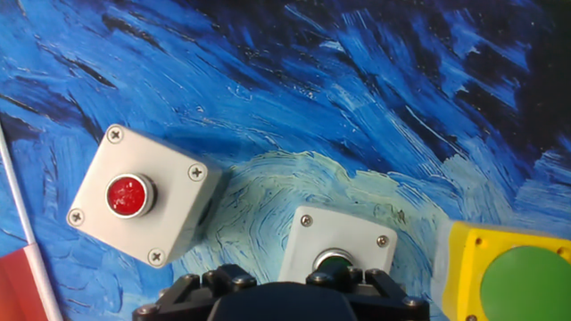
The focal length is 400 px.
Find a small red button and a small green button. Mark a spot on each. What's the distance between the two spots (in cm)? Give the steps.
Small red button: at (126, 191), depth ≈ 25.2 cm
Small green button: at (526, 282), depth ≈ 24.8 cm
Gap in the image plane ≈ 25.3 cm
Depth gap = 25.2 − 24.8 = 0.4 cm
Straight-line distance = √(gap in the image plane² + depth gap²) = √(25.3² + 0.4²) = 25.3 cm
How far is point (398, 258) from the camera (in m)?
0.33
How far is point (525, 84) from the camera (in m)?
0.34
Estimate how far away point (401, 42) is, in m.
0.34
